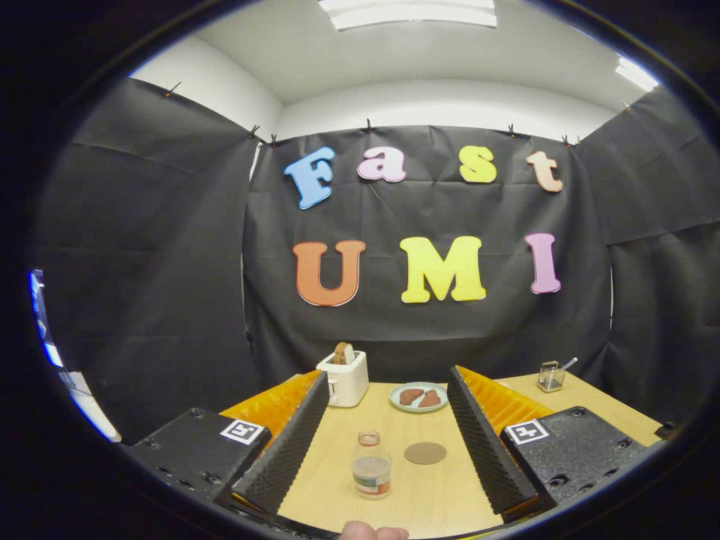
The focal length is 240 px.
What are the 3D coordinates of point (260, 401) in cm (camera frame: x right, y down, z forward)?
(-5.1, 7.3, 9.4)

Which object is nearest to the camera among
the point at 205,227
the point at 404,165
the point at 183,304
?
the point at 183,304

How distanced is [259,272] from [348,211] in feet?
1.687

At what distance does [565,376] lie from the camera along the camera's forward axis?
1.978 ft

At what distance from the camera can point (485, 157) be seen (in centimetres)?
95.8

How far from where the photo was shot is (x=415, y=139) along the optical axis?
3.440 feet

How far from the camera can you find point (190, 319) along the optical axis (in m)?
0.760

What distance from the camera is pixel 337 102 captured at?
4.940ft

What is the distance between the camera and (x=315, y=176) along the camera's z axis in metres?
1.109

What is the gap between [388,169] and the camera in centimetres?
104.6

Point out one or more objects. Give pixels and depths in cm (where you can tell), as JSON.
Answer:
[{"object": "round brown coaster", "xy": [425, 453]}, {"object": "white toaster", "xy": [344, 377], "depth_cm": 65.4}, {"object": "pale plate", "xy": [418, 397], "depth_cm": 69.1}, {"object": "small clear bottle", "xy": [372, 465]}, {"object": "wooden table", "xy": [427, 495]}, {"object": "clear glass cup", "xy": [550, 376]}]

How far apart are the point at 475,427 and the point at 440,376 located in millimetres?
943

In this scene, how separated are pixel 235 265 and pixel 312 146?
82.5 centimetres

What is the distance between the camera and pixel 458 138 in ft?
3.296

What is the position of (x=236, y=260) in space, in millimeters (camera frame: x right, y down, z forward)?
(-575, -51, 1015)

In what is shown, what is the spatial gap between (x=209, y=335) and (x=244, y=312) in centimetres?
24.4

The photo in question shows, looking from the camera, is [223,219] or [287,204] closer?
[223,219]

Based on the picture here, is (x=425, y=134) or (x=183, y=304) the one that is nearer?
(x=183, y=304)
